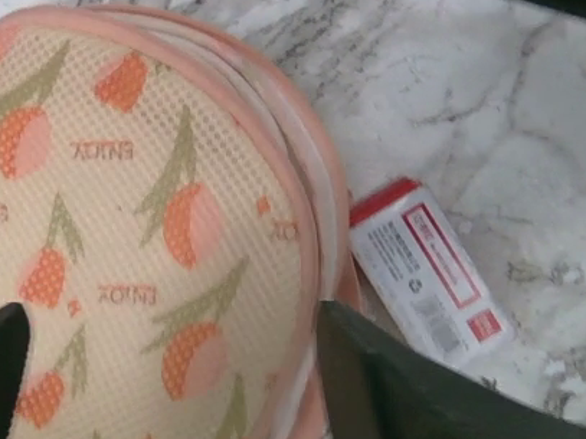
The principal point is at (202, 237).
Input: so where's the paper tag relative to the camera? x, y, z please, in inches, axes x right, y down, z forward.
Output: (3.1, 0.3, 9.4)
